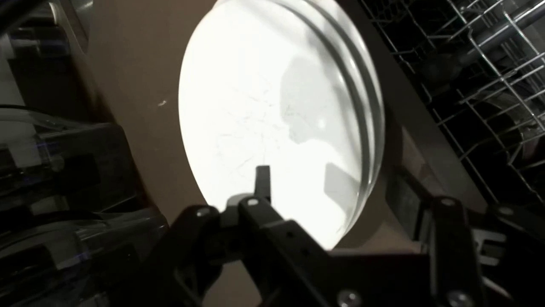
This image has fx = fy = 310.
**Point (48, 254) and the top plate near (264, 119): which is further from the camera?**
Point (48, 254).

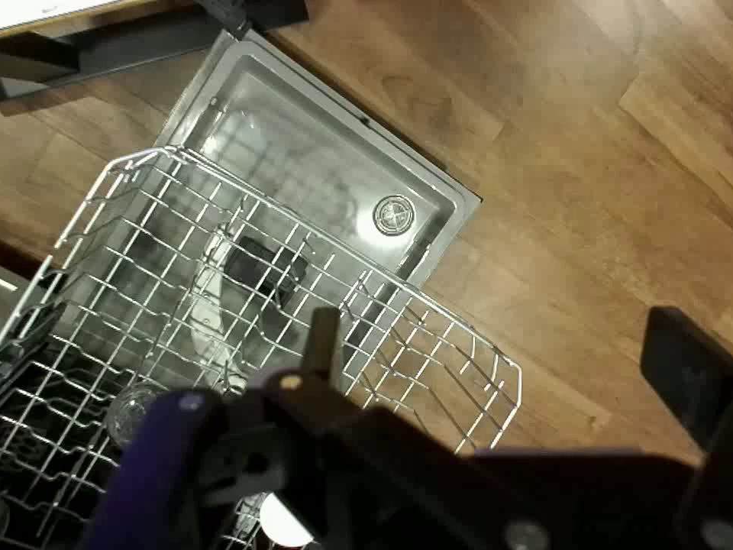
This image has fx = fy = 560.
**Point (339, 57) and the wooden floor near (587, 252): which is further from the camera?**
The wooden floor near (587, 252).

